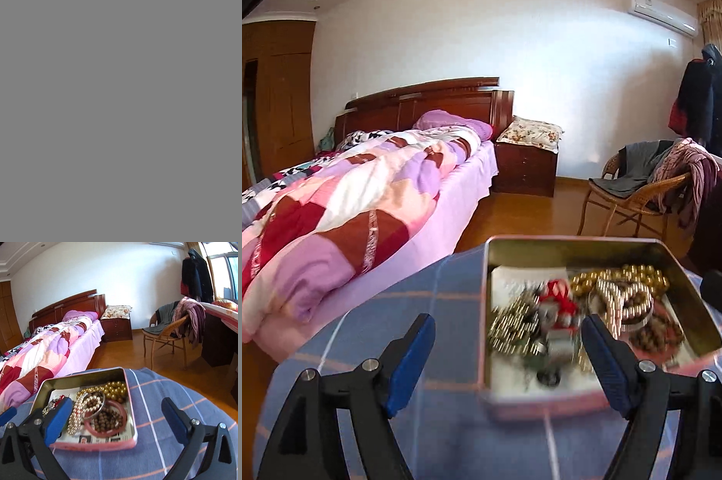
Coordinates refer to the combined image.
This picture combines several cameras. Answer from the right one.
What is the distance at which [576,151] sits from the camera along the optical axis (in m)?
2.067

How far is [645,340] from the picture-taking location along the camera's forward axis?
5.75 inches

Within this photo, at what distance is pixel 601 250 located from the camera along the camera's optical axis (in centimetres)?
22.2

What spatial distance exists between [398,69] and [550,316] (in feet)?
9.035

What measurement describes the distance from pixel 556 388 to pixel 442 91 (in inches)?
92.89

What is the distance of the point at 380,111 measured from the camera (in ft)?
6.692

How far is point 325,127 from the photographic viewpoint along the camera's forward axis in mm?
2374

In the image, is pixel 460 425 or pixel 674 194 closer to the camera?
pixel 460 425

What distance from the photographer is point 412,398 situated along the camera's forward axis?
0.454 feet

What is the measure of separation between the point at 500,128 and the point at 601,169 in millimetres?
1070

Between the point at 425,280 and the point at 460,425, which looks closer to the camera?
the point at 460,425

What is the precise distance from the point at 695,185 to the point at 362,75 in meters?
3.122

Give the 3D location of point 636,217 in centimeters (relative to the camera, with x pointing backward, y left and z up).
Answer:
(-135.0, -102.7, 16.9)

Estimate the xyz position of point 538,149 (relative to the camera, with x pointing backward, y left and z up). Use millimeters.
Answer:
(-1792, -446, 734)

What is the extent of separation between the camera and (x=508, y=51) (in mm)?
1697

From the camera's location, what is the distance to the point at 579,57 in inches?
62.30

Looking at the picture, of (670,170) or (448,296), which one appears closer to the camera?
(448,296)

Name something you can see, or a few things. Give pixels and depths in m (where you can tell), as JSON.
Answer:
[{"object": "open metal tin", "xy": [693, 293], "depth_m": 0.148}, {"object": "red-and-white trinket", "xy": [557, 297], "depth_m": 0.179}, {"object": "blurred silver chain", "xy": [513, 327]}]
